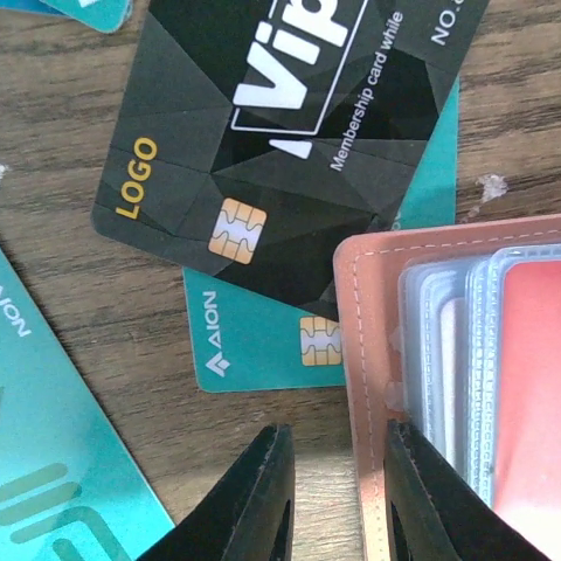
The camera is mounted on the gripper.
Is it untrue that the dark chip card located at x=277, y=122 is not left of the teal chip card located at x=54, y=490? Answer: No
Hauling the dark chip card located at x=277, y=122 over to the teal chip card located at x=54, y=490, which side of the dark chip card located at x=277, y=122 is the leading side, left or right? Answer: Left
